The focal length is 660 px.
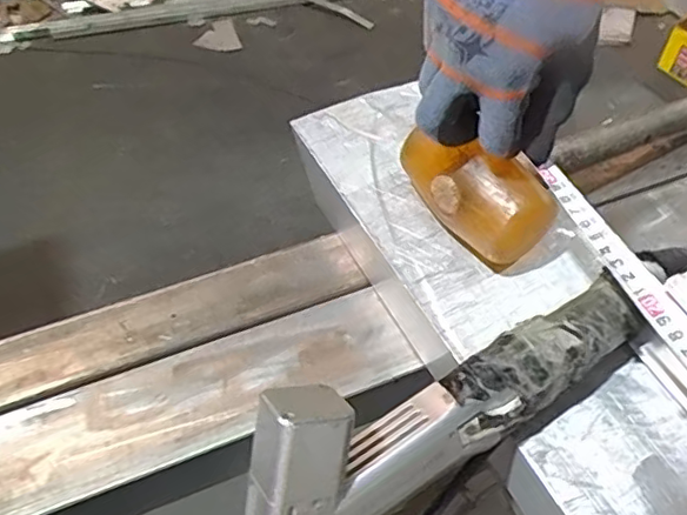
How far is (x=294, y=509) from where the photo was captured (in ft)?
1.016

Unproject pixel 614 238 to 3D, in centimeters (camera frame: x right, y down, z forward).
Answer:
(15.8, -1.1, 38.9)

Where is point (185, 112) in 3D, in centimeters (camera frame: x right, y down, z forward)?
(-38.9, -35.7, 161.7)

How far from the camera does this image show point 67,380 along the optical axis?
18.07 inches

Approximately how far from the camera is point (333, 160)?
1.710 feet

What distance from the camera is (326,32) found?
72.06 inches

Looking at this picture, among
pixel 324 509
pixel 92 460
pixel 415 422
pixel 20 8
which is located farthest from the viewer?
pixel 20 8

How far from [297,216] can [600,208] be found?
0.913 meters

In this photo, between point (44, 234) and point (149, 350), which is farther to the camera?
point (44, 234)

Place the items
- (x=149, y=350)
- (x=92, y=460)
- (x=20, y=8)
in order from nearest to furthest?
(x=92, y=460) → (x=149, y=350) → (x=20, y=8)

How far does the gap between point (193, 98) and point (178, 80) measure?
0.096 metres

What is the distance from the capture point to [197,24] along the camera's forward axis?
1870 millimetres

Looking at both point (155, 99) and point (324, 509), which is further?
point (155, 99)

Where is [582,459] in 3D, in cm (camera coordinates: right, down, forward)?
(13.5, 11.4, 37.6)

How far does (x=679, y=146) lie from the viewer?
1.985ft

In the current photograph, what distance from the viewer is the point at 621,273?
1.248 feet

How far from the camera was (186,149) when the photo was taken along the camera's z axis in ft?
5.054

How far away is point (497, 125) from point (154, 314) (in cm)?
28.1

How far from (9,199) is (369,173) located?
116.4 cm

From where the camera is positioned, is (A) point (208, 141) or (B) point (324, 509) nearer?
(B) point (324, 509)

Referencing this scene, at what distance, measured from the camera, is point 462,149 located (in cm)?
43.6

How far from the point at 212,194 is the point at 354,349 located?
3.269 feet

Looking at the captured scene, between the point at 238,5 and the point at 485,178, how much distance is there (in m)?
1.681
